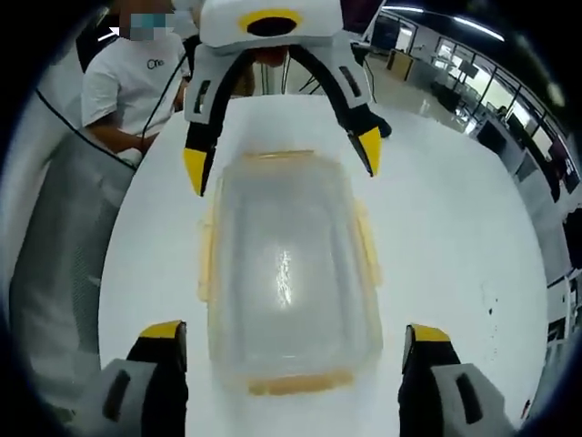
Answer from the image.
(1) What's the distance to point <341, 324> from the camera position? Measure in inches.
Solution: 6.6 in.
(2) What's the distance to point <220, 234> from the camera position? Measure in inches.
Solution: 8.1 in.
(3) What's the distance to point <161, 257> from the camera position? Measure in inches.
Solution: 7.6 in.
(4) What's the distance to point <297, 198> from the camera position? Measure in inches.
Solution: 9.0 in.
